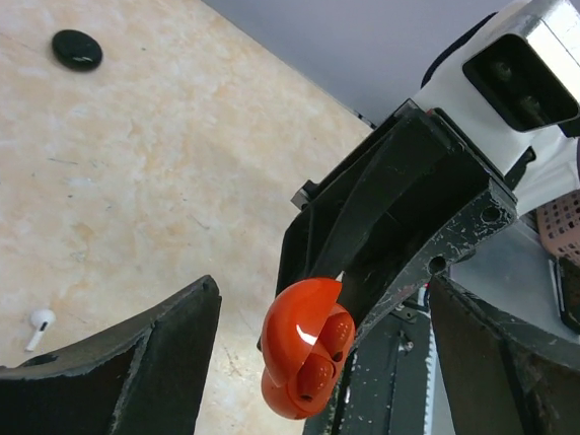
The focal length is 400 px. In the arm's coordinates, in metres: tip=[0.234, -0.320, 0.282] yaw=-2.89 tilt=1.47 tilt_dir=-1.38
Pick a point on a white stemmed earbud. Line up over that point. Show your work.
White stemmed earbud: at (39, 323)
Going straight down, the gripper lands at: (325, 285)
Offset right in the image ≈ -0.119 m
Offset up in the image ≈ 0.044 m (measured parallel to the ground, though from here the point appears below the landing spot)
Image right, in the arm's axes = (cos(yaw), sin(yaw)) = (cos(-2.89), sin(-2.89)) = (-0.969, -0.249)
Image up, in the arm's axes = (-sin(yaw), cos(yaw)) = (0.249, -0.969)
Move = offset right × image right + offset up × image up = -0.119 × (-0.969, -0.249) + 0.044 × (0.249, -0.969) = (0.126, -0.013) m
Target = tip + move = (0.234, -0.320) + (0.126, -0.013) = (0.360, -0.333) m
Length of the move = √(0.126² + (-0.013)²) = 0.127 m
Already lined up (within 0.02 m)? 0.127 ≥ 0.02, so no
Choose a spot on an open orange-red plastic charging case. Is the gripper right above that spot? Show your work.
Open orange-red plastic charging case: at (297, 341)
Going straight down, the gripper lands at: (325, 285)
Offset right in the image ≈ -0.011 m
Offset up in the image ≈ -0.024 m
Image right, in the arm's axes = (cos(yaw), sin(yaw)) = (cos(-2.89), sin(-2.89)) = (-0.969, -0.249)
Image up, in the arm's axes = (-sin(yaw), cos(yaw)) = (0.249, -0.969)
Move = offset right × image right + offset up × image up = -0.011 × (-0.969, -0.249) + (-0.024) × (0.249, -0.969) = (0.005, 0.026) m
Target = tip + move = (0.234, -0.320) + (0.005, 0.026) = (0.239, -0.294) m
Length of the move = √(0.005² + 0.026²) = 0.026 m
Lined up (within 0.02 m)? 0.026 ≥ 0.02, so no
